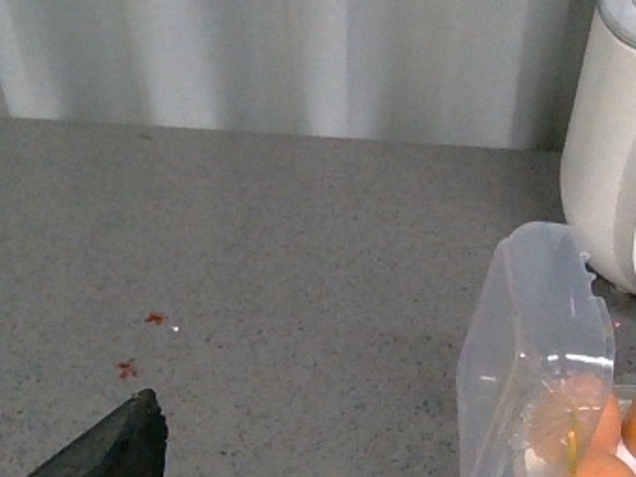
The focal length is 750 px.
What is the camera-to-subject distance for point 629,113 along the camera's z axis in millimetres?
416

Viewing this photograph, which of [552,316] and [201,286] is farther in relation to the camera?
[201,286]

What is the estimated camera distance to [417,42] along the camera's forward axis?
0.66 m

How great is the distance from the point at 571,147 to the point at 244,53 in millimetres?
317

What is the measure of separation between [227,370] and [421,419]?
0.11m

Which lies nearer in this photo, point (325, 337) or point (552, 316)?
point (552, 316)

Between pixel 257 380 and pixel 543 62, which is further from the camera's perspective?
pixel 543 62

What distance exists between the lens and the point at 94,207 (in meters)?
0.59

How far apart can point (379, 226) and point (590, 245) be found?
164 mm

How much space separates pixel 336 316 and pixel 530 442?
0.23 meters

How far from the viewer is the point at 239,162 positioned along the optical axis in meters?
0.67

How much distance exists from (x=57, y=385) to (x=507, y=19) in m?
0.46

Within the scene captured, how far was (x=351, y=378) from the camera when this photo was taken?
0.42 meters

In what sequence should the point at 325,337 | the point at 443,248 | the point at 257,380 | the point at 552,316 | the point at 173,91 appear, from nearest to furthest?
the point at 552,316 < the point at 257,380 < the point at 325,337 < the point at 443,248 < the point at 173,91

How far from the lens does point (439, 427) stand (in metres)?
0.38

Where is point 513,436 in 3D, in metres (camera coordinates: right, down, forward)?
(0.066, 0.067, 0.247)

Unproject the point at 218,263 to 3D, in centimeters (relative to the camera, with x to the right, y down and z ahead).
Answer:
(-6.6, 1.7, 52.0)

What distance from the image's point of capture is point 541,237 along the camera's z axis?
28.8 centimetres

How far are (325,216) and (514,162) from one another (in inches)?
8.11

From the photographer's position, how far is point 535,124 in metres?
0.68

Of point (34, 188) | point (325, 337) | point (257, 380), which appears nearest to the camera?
point (257, 380)

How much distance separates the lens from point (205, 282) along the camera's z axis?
50.1 cm

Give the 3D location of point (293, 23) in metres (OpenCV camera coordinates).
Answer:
(-0.020, -0.187, 0.665)
